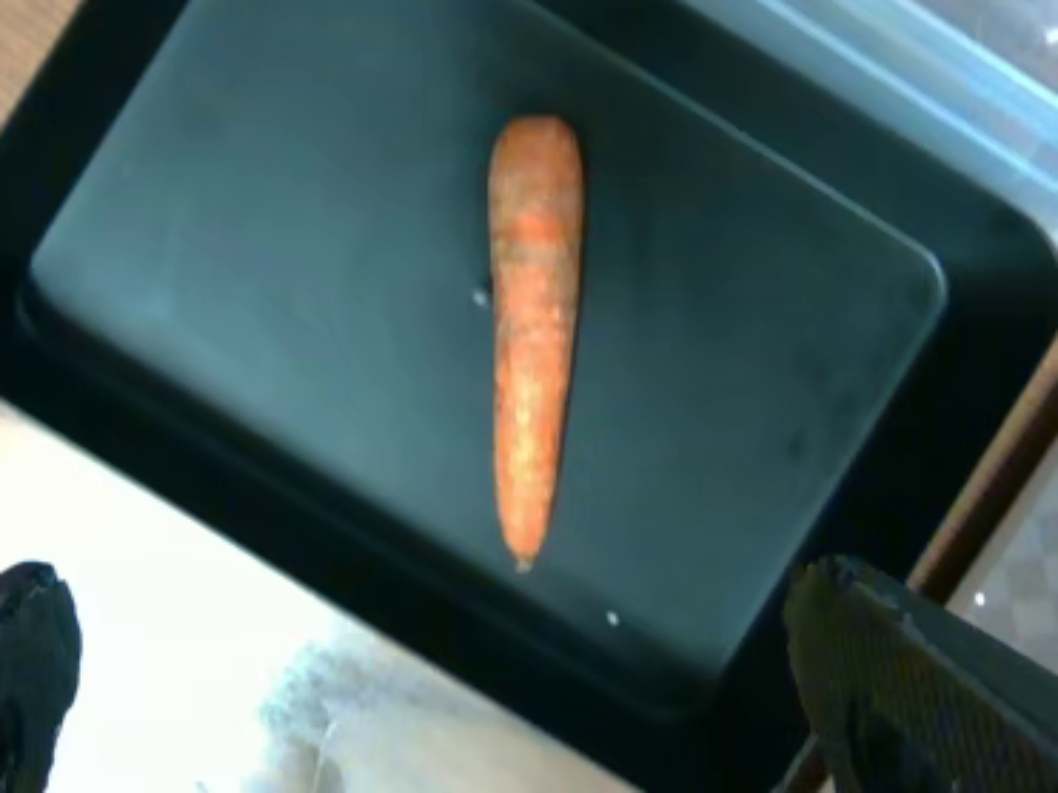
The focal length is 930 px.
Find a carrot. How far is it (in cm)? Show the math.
Location: (537, 169)
Opposite edges: (536, 118), (536, 557)
Span in pixels = 557 − 118 = 439 px
Physical span ≈ 12.8 cm
Distance from the camera = focal length × physical span / span in pixels = 930 × 12.8 / 439 = 27.1 cm
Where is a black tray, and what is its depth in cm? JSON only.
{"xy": [201, 283], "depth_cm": 28.2}
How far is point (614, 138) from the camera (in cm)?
28.4
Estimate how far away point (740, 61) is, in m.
0.260
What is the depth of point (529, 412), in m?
0.263
